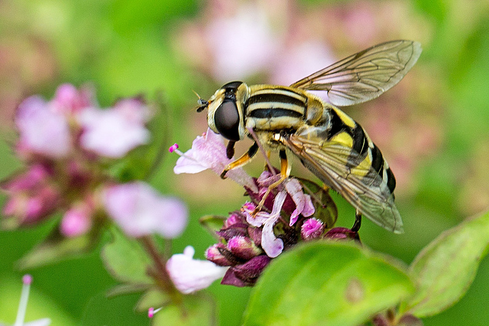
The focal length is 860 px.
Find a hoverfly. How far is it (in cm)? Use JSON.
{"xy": [322, 126], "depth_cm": 5.5}
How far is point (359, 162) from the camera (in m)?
0.053
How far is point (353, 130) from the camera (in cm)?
5.5
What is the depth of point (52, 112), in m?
0.063
